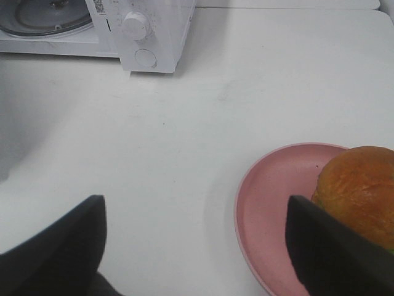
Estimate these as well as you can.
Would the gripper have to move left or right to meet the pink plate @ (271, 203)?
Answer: right
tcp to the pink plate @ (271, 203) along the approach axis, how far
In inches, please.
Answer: 8.2 inches
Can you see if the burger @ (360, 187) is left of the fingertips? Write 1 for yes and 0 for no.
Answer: 0
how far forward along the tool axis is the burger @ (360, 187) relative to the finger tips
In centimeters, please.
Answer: 14.0 centimeters
